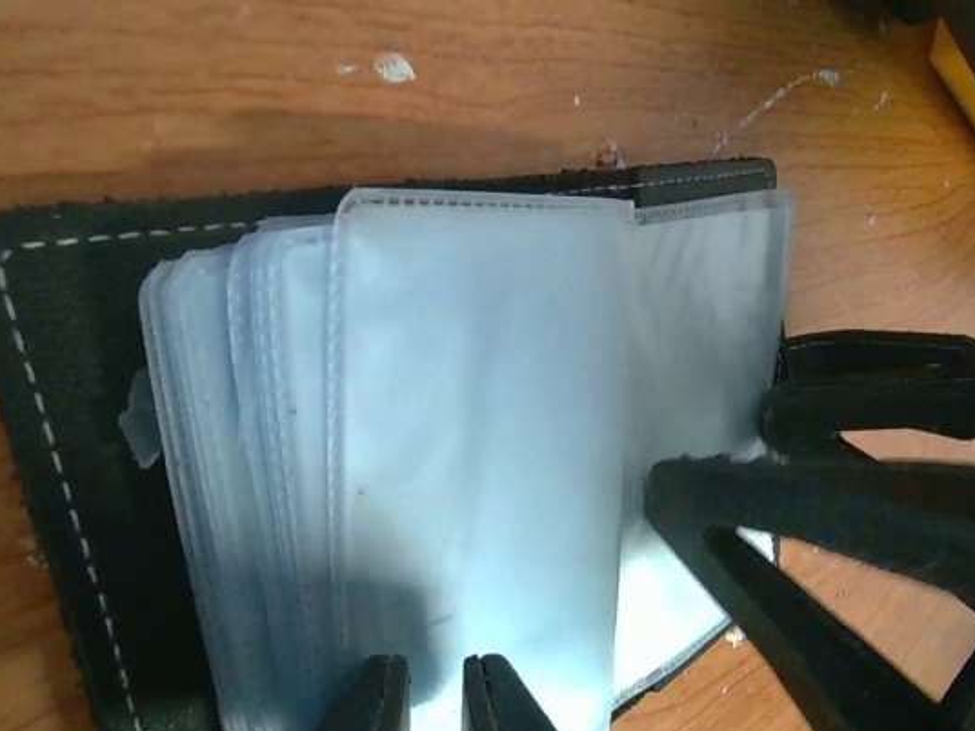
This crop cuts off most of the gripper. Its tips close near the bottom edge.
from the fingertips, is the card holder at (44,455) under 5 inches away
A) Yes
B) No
A
